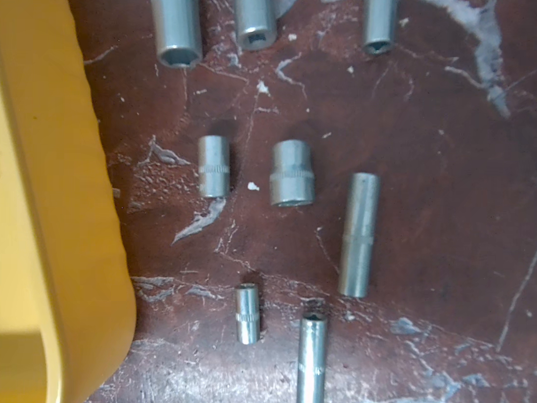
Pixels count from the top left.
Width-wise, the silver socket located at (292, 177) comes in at 16 mm.
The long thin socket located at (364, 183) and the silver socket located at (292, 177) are 28 mm apart.
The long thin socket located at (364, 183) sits 129 mm from the camera.
